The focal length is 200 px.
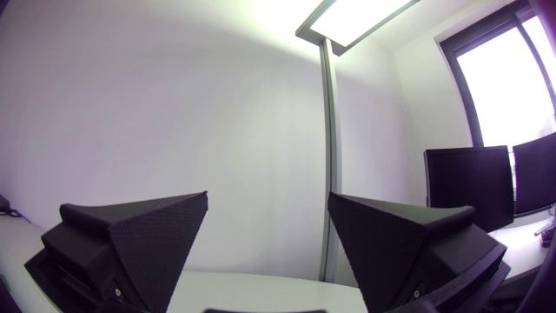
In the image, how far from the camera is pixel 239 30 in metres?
1.010

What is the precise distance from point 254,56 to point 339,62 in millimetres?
683

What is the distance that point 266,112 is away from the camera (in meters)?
0.958

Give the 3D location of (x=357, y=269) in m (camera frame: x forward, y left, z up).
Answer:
(0.072, -0.040, -0.057)

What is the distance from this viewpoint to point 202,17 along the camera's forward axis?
934mm

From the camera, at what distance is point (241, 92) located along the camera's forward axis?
3.037 feet

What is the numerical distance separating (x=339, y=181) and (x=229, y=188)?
44.9 centimetres

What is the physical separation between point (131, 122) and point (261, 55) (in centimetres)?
75.8

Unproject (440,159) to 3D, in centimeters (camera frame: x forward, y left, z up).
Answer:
(66.5, -78.3, -6.1)

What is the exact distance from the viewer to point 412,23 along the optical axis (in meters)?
1.351

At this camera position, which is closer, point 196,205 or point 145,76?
point 196,205

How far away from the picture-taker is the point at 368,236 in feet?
0.221

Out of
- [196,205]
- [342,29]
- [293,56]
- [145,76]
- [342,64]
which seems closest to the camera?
[196,205]

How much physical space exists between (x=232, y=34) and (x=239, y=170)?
76.0 cm

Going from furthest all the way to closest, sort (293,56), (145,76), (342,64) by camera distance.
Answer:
(342,64) > (293,56) > (145,76)

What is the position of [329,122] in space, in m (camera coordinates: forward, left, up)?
(0.811, -0.250, 0.103)

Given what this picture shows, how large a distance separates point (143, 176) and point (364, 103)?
143.0 centimetres

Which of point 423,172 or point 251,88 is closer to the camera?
point 251,88

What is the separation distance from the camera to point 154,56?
2.562ft

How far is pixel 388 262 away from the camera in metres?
0.053

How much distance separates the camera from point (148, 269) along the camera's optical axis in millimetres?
51

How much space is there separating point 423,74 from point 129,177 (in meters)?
2.434

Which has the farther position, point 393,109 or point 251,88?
point 393,109
